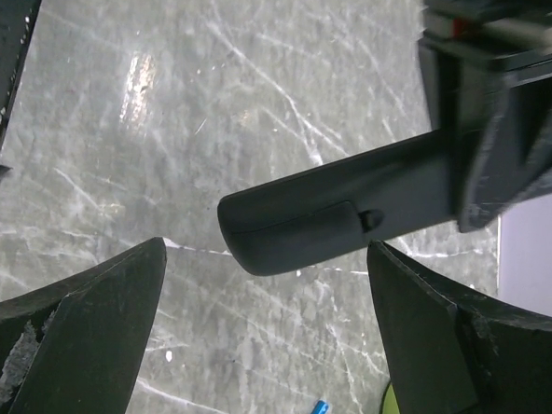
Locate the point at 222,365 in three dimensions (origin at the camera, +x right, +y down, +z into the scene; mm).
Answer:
(-46, 134, 312)

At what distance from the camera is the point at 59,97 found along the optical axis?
0.250m

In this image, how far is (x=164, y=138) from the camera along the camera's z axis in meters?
0.293

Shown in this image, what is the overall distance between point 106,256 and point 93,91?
12.0cm

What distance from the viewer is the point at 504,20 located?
10.5cm

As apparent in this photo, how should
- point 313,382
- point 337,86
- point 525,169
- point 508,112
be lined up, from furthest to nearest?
point 337,86 > point 313,382 > point 525,169 > point 508,112

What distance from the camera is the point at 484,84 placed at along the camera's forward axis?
0.370 feet

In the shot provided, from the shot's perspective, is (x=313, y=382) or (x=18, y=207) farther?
(x=313, y=382)

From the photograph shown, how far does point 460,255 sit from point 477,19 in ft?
1.679

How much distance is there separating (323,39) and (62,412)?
411mm

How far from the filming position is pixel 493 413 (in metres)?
0.067

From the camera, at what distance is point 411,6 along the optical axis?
517 millimetres

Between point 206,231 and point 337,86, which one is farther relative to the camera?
point 337,86

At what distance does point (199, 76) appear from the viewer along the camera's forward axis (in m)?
0.314

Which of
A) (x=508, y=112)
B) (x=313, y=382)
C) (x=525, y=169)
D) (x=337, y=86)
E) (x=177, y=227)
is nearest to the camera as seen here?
(x=508, y=112)

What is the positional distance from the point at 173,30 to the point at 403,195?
0.247 metres

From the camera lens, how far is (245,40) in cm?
34.5

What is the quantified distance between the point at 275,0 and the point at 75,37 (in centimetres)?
20.1

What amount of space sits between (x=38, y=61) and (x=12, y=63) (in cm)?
1.5

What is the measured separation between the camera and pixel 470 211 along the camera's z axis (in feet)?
0.510

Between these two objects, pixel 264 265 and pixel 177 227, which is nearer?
pixel 264 265

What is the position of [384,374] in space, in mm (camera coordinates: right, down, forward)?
(130, 200, 436)

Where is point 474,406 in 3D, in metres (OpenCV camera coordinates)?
(0.039, 0.039, 0.071)
